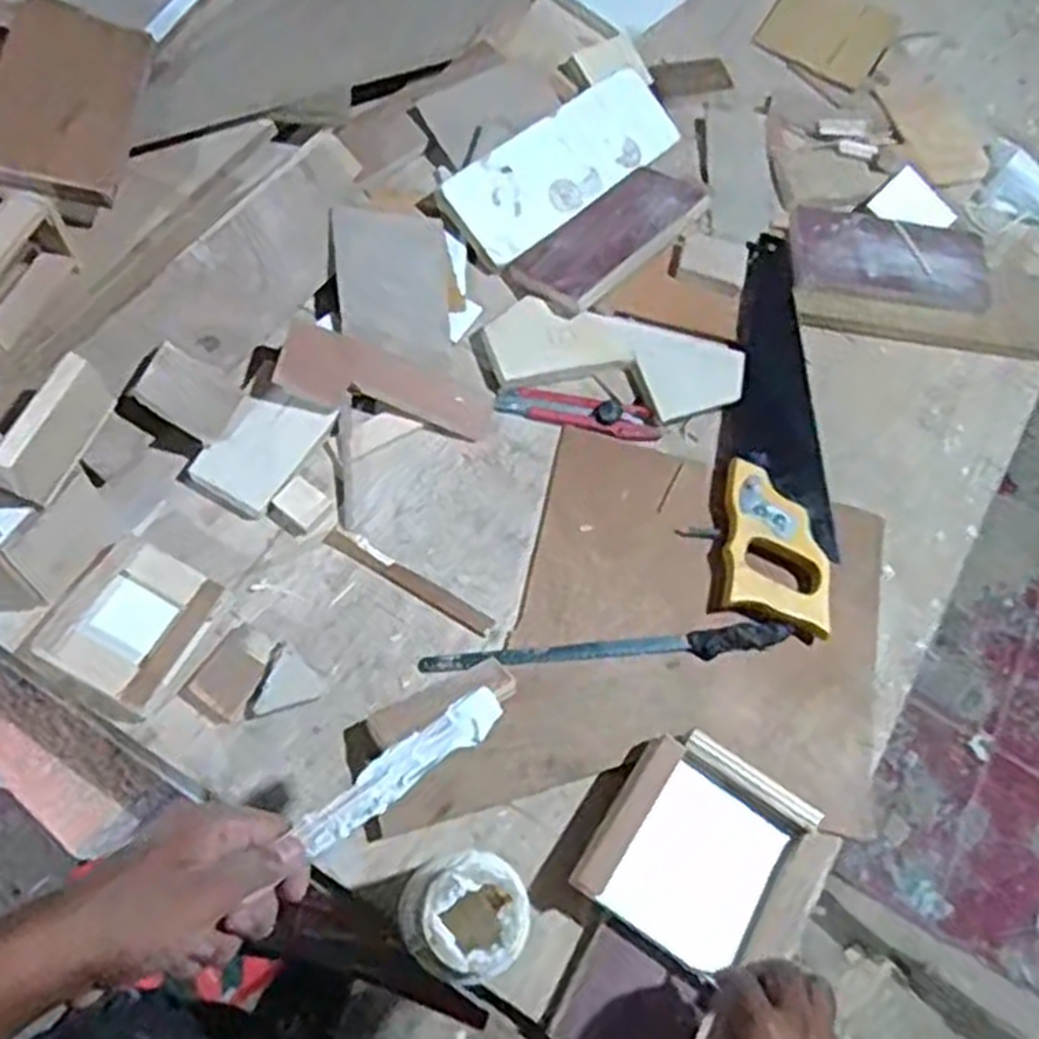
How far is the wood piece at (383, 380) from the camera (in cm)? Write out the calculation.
Edges: (280, 352), (490, 427)
Physical span: about 19.3 cm
Span in the image = sqrt((490 - 280)^2 + (427 - 352)^2) = 223 px
Focal length: about 920 px
Depth = focal length * physical span / span in the image = 920 * 19.3 / 223 = 79.6 cm
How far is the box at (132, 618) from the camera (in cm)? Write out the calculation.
Edges: (183, 562), (74, 698)
Physical span: about 13.2 cm
Span in the image = sqrt((183 - 74)^2 + (698 - 562)^2) = 174 px
Depth = focal length * physical span / span in the image = 920 * 13.2 / 174 = 69.8 cm
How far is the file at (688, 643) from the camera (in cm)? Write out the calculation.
Edges: (419, 672), (793, 631)
Physical span: about 31.4 cm
Span in the image = sqrt((793 - 419)^2 + (672 - 631)^2) = 376 px
Depth = focal length * physical span / span in the image = 920 * 31.4 / 376 = 76.8 cm
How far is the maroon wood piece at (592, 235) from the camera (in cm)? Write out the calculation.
Edges: (517, 297), (681, 178)
Physical span: about 19.7 cm
Span in the image = sqrt((681 - 517)^2 + (297 - 178)^2) = 203 px
Depth = focal length * physical span / span in the image = 920 * 19.7 / 203 = 89.3 cm
